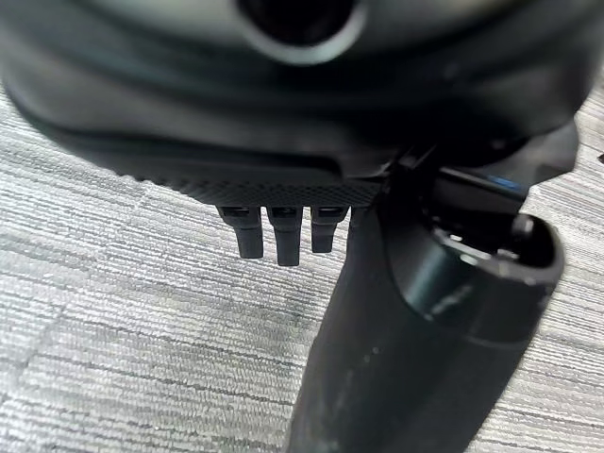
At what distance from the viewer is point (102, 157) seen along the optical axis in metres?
0.058

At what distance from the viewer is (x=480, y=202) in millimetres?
64

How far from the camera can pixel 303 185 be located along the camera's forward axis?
0.077 metres

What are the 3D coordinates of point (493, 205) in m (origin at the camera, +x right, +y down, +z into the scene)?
(0.040, -0.008, 0.064)

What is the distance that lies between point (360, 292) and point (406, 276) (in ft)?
0.046

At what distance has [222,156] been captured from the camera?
0.059 metres

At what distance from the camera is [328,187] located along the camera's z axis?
0.257ft

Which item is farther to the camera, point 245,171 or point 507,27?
point 245,171

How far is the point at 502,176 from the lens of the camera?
0.061 metres

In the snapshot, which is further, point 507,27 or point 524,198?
point 524,198

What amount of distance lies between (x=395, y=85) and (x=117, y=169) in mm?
60

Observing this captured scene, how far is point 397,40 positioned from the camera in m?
0.041

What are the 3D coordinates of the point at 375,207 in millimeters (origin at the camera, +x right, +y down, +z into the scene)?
(16, -9, 77)

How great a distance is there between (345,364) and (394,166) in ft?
0.164

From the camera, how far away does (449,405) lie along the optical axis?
0.062 meters

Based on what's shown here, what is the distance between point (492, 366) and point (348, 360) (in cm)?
3.1

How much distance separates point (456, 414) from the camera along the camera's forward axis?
6.3 cm

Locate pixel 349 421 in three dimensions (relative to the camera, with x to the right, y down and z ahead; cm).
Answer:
(0.9, 4.5, 7.2)

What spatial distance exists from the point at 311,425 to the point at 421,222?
6.4 cm

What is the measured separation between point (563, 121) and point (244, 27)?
2.32 inches

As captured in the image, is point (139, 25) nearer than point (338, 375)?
Yes
